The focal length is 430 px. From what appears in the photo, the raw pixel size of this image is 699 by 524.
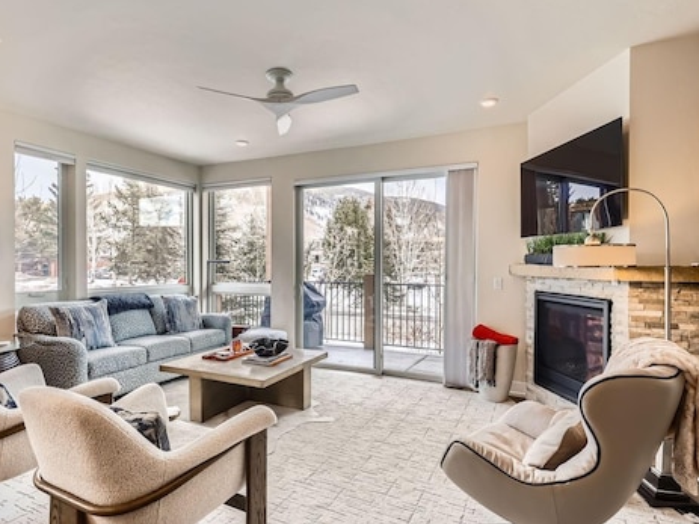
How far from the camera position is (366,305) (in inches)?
203

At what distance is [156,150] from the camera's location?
16.9 ft

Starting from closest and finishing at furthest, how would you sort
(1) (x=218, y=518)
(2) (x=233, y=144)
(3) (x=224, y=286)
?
(1) (x=218, y=518) → (2) (x=233, y=144) → (3) (x=224, y=286)

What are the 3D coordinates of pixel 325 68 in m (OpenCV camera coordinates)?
(-0.17, -1.34, 2.99)

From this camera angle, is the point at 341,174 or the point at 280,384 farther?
the point at 341,174

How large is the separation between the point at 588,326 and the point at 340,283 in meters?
2.81

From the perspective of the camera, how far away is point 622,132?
2.82 metres

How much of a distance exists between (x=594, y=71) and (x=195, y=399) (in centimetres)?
379

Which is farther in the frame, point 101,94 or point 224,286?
point 224,286

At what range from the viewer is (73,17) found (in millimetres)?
2336

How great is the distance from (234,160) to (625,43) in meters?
4.39

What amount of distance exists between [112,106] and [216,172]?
2.21 m

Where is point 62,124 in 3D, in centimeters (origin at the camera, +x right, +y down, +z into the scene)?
(-283, -135, 415)

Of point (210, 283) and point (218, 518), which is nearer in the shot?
point (218, 518)

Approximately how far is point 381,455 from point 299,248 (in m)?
3.07

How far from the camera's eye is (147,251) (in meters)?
5.29

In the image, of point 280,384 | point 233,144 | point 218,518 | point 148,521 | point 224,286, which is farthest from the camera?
point 224,286

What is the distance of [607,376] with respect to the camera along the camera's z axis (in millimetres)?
1548

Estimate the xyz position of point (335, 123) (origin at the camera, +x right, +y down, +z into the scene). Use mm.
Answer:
(-137, -1343, 4158)

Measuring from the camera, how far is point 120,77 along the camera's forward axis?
3.11 metres

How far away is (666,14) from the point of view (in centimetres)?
243

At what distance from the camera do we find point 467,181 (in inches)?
176

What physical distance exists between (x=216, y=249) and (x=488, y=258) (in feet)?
11.9
